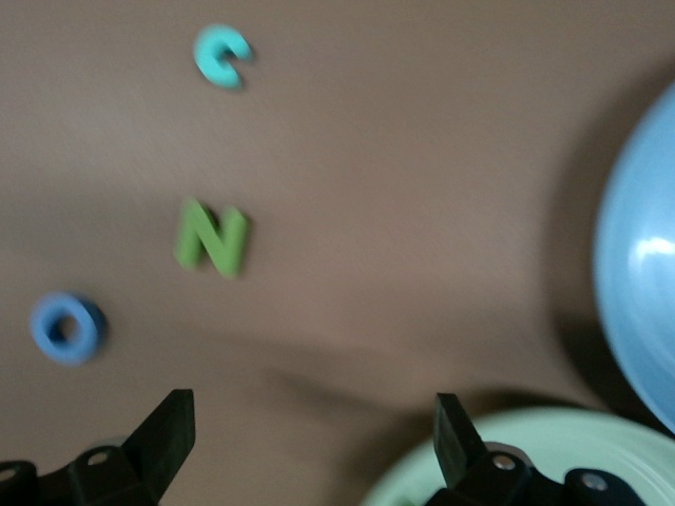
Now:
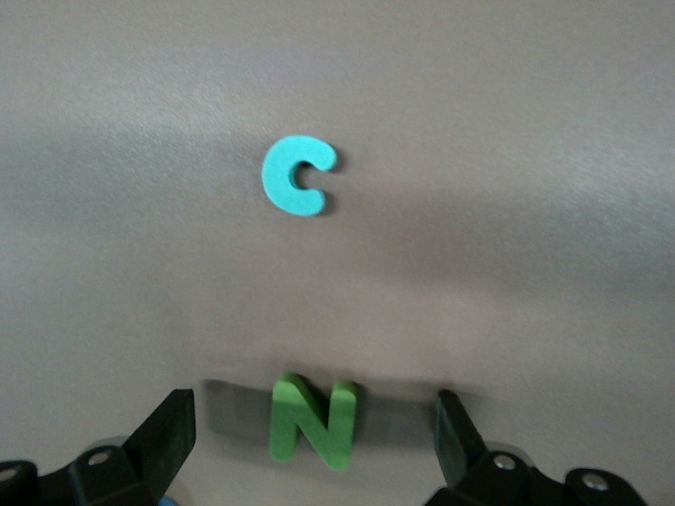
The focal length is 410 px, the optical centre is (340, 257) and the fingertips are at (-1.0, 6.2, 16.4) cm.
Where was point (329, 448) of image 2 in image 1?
[223, 258]
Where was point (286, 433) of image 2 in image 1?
[189, 239]
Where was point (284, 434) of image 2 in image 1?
[187, 240]
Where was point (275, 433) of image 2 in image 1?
[180, 237]
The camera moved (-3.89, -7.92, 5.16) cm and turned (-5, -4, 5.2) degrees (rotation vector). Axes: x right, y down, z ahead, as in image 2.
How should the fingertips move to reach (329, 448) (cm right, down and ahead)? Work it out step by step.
Match in image 1: (223, 258)
Lens distortion: small
Corrected for the turn = (223, 258) rotated by (5, 4, -5.2) degrees = (252, 232)
Parallax in y = 232 - 448 = -216 px
Pixels from centre = 232 - 257 = -25 px
Depth = (focal length * move down - pixels from centre * move ahead) / parallax = (410 * (-7.92) - (-25) * 5.16) / (-216) = (-3247.2 - (-129)) / (-216) = -3118.2 / (-216) = 14.4 cm
Right of the camera = (x - centre x) * depth / focal length = (329 - 340) * 14.4 / 410 = -0.4 cm
Down from the camera = (y - centre y) * depth / focal length = (448 - 257) * 14.4 / 410 = 6.7 cm
From the fingertips = (right, down, depth) - fingertips = (-0.4, 6.7, 14.4) - (-1.0, 6.2, 16.4) = (0.6, 0.5, -2.0) cm
Is that point where the fingertips would close? yes
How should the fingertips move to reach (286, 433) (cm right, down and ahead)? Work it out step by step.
Match in image 1: (189, 239)
Lens distortion: small
Corrected for the turn = (189, 239) rotated by (5, 4, -5.2) degrees = (217, 216)
Parallax in y = 216 - 433 = -217 px
Pixels from centre = 216 - 257 = -41 px
Depth = (focal length * move down - pixels from centre * move ahead) / parallax = (410 * (-7.92) - (-41) * 5.16) / (-217) = (-3247.2 - (-211.56)) / (-217) = -3035.64 / (-217) = 14.0 cm
Right of the camera = (x - centre x) * depth / focal length = (286 - 340) * 14.0 / 410 = -1.8 cm
Down from the camera = (y - centre y) * depth / focal length = (433 - 257) * 14.0 / 410 = 6.0 cm
From the fingertips = (right, down, depth) - fingertips = (-1.8, 6.0, 14.0) - (-1.0, 6.2, 16.4) = (-0.8, -0.2, -2.4) cm
Is that point where the fingertips would close? yes
